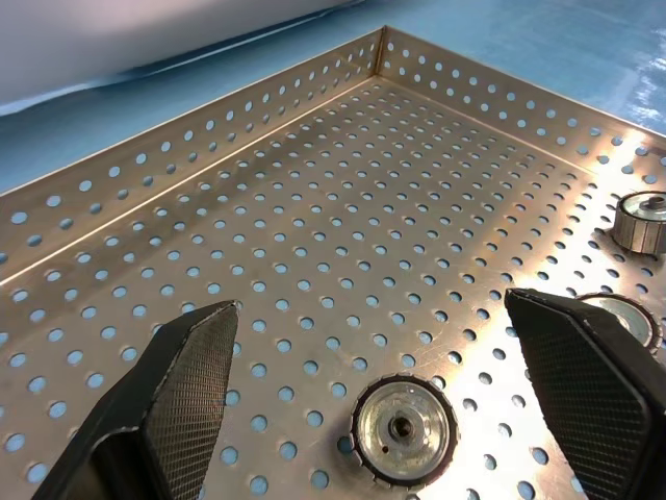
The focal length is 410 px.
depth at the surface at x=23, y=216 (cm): 19
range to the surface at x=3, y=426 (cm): 16
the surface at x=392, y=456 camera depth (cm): 15
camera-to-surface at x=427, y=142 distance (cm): 31
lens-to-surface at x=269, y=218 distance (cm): 25
